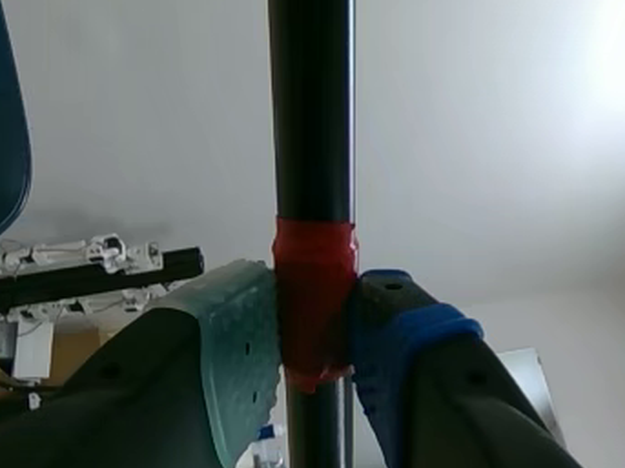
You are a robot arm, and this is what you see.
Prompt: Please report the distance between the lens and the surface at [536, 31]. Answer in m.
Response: approx. 1.59 m

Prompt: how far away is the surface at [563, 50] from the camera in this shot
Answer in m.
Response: approx. 1.64 m

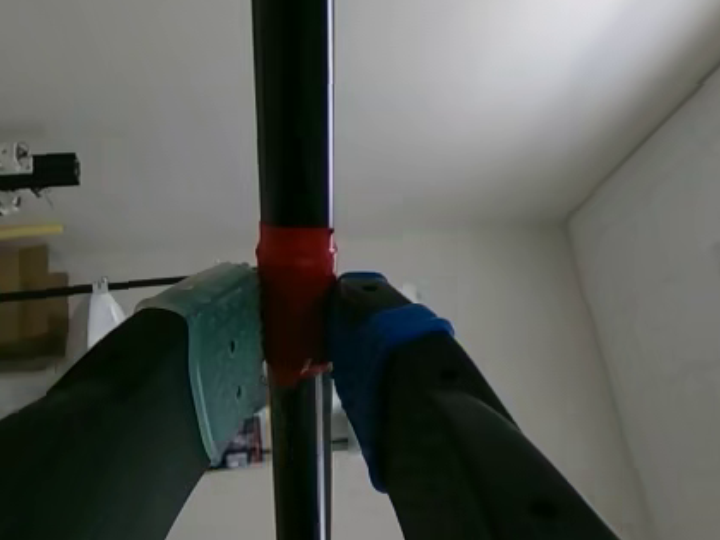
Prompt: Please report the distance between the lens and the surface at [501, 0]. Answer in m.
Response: approx. 1.54 m

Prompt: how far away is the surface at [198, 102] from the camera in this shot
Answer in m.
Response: approx. 1.68 m

